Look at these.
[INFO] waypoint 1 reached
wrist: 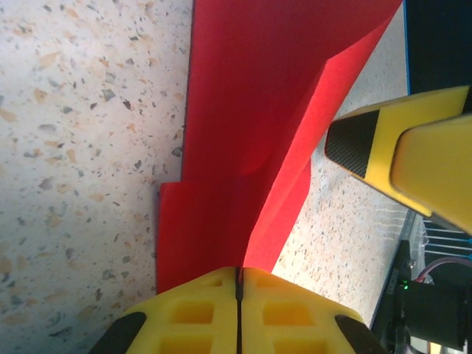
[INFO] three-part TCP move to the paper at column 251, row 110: Right: 0.3cm / up: 4.8cm / forward: 2.9cm.
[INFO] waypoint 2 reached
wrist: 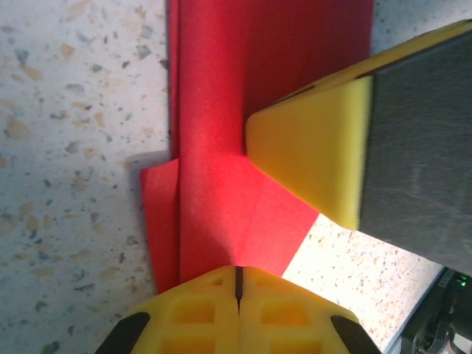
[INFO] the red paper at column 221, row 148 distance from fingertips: 4.4cm.
